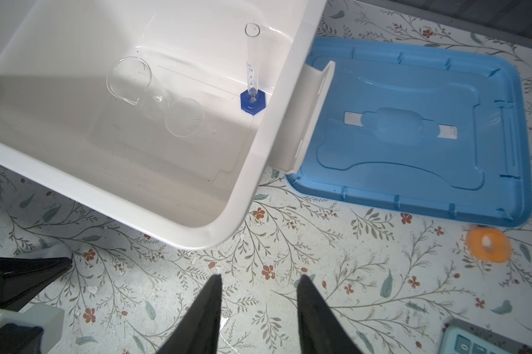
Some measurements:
Were the blue lid exchanged with an item placed at the very middle of the picture, in which direction, right or left, would the item be carried?
right

If the camera had to dodge the blue lid, which way should it dodge, left or right?
left

Is 'go left' good advice for getting the gripper to the orange disc, judging by the camera view?
no

Compared with the spot now at the image centre, does the orange disc slip out of the picture earlier or later when the camera turns left?
earlier

